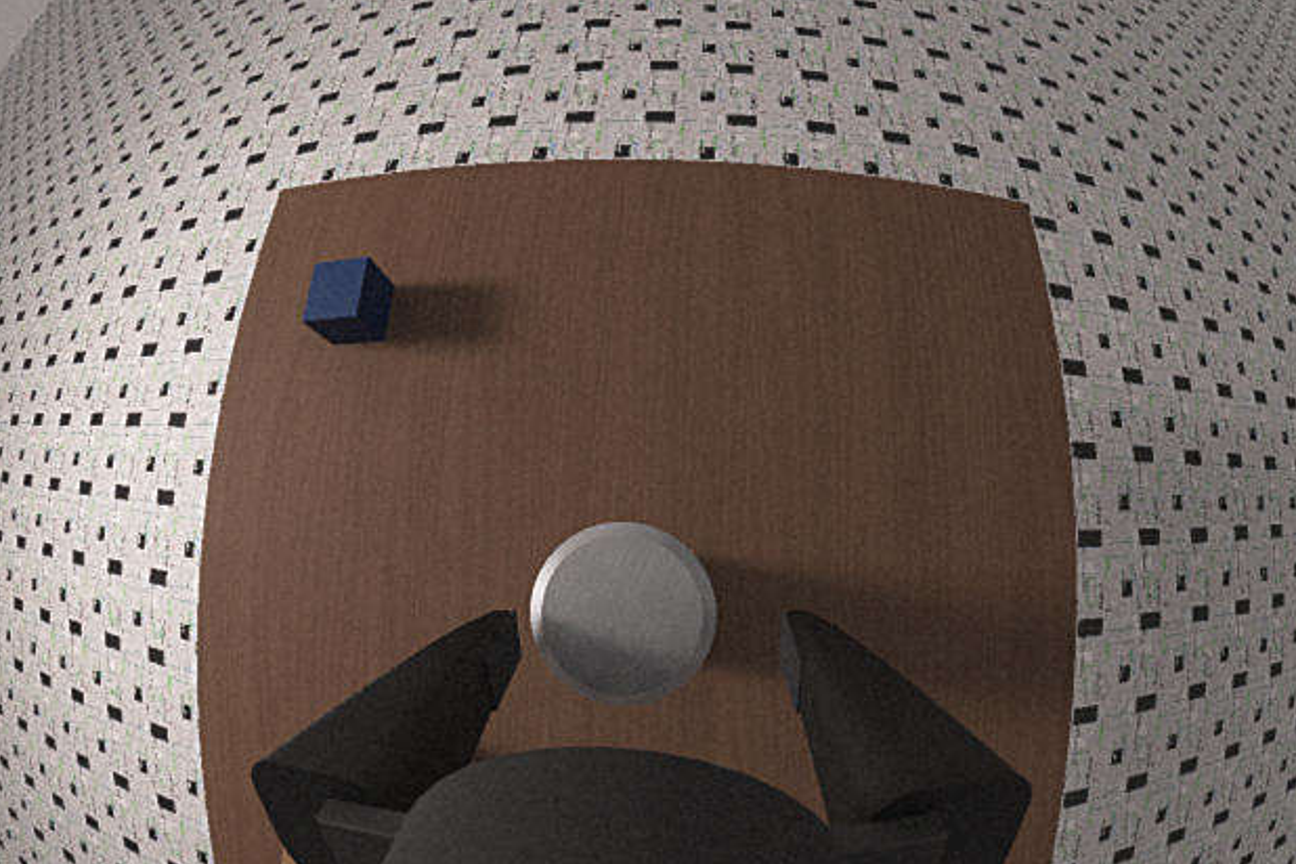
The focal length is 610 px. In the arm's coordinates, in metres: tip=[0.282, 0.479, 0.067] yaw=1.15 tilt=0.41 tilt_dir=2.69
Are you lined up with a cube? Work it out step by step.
Cube: at (349, 300)
Spot straight below the gripper: (648, 635)
Gap right in the picture ~ -0.167 m
Gap up in the picture ~ 0.156 m
Picture right, in the arm's axes = (cos(yaw), sin(yaw)) = (cos(1.15), sin(1.15)) = (0.408, 0.913)
Picture up, in the arm's axes = (-sin(yaw), cos(yaw)) = (-0.913, 0.408)
Move = gap right * picture right + gap up * picture up = -0.167 * (0.408, 0.913) + 0.156 * (-0.913, 0.408) = (-0.211, -0.089) m
Goal = tip + move = (0.282, 0.479) + (-0.211, -0.089) = (0.071, 0.390) m
Length of the move = sqrt((-0.211)**2 + (-0.089)**2) = 0.229 m
Lined up (within 0.02 m)? 0.229 >= 0.02, so no
